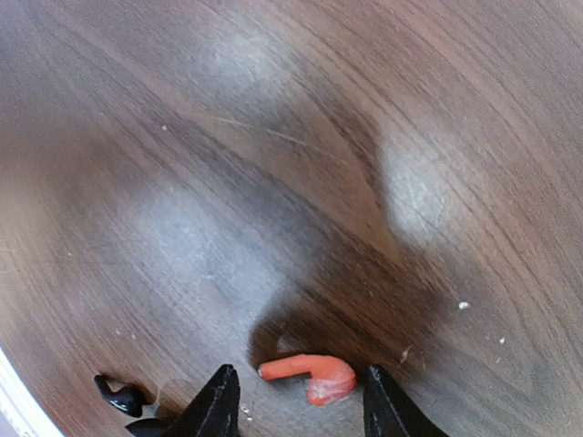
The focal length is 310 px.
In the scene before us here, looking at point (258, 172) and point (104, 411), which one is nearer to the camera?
point (258, 172)

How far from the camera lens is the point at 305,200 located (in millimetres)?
92

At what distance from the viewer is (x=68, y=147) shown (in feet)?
0.369

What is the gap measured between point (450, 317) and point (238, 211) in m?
0.076

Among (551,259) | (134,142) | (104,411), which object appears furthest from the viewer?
(104,411)

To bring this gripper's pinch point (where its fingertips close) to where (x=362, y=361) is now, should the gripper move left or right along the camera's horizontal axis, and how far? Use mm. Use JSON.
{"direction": "right", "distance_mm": 20}

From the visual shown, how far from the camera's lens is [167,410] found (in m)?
0.116

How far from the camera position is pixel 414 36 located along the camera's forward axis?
8.0 cm

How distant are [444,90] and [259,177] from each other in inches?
2.48

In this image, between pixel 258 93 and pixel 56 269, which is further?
pixel 56 269

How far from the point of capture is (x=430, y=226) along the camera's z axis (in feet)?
0.280

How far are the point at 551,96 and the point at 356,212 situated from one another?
7.8cm

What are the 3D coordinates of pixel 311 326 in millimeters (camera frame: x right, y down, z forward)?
(5, 36, 96)

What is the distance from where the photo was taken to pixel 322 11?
0.085 m

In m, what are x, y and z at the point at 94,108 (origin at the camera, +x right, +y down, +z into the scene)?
(-0.086, -0.046, 0.107)

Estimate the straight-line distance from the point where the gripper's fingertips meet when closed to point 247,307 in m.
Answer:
0.031

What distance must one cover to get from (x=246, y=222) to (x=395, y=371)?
0.071 m

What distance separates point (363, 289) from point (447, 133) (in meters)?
0.054

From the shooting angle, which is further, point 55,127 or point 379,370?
point 55,127

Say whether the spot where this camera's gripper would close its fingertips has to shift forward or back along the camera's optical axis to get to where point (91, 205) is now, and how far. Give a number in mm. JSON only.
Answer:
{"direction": "forward", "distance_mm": 20}

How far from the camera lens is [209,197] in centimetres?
9.9

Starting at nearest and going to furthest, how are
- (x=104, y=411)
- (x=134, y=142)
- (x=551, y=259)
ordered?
(x=551, y=259) < (x=134, y=142) < (x=104, y=411)

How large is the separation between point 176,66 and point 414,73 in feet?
0.266

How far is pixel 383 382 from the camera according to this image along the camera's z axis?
7.6 cm

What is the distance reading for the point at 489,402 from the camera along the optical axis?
3.36 inches

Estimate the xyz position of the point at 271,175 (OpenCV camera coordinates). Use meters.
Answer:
(-0.007, -0.013, 0.094)

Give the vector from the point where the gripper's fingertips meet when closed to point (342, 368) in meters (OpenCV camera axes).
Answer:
(0.014, -0.004, 0.001)
